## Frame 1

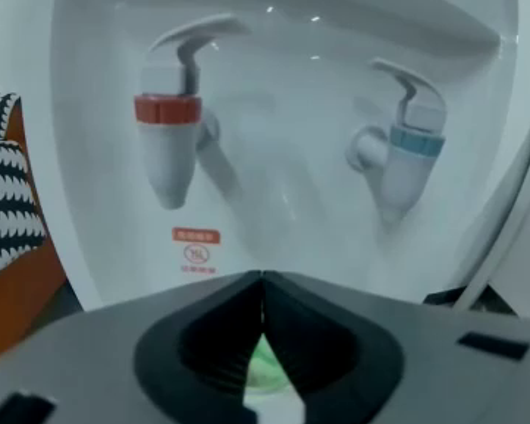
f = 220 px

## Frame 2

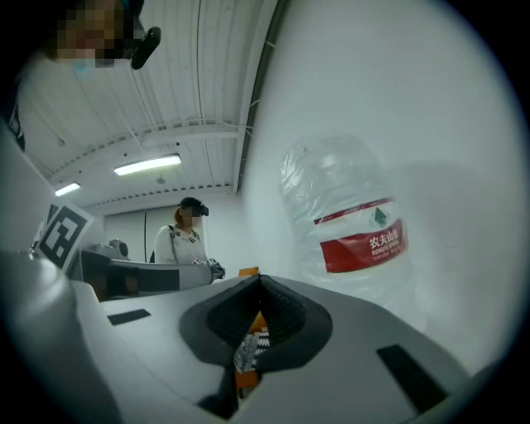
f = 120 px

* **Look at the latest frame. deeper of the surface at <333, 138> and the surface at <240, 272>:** The surface at <240, 272>.
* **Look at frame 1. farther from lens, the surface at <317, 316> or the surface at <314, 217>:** The surface at <314, 217>.
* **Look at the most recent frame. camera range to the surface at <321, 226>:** 20.4 cm.
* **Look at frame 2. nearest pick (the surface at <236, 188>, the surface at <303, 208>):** The surface at <303, 208>.
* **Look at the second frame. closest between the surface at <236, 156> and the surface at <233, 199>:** The surface at <236, 156>.
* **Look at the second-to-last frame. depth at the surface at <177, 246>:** 15.5 cm.
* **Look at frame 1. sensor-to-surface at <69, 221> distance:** 11.3 cm.
